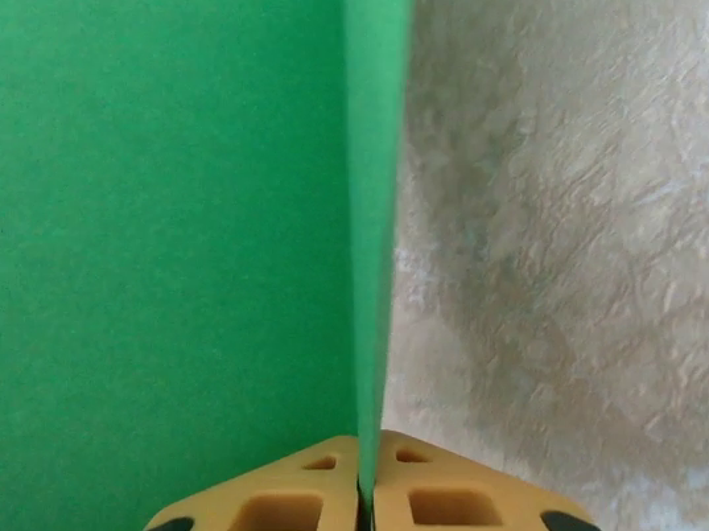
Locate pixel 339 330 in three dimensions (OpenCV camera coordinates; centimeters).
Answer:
(-0.3, 1.3, 10.4)

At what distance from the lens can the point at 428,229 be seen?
0.112m

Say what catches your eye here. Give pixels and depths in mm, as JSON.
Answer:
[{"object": "paper plane", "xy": [140, 217], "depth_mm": 104}]

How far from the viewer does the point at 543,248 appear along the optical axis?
9.6cm

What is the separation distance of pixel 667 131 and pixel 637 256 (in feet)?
0.067

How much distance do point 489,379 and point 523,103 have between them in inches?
2.20

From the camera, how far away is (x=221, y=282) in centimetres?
10.4

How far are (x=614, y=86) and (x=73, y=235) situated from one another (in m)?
0.104

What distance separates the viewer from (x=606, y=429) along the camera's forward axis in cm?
9.4

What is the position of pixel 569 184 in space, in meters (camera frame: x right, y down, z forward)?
(0.038, -0.014, 0.091)

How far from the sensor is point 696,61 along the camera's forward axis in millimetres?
76

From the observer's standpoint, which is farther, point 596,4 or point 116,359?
point 116,359

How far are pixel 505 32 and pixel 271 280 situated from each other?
0.212 feet

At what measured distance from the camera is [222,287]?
104 mm

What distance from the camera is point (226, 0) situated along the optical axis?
0.102 metres

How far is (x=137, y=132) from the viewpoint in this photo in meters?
0.103

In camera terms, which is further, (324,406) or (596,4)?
(324,406)
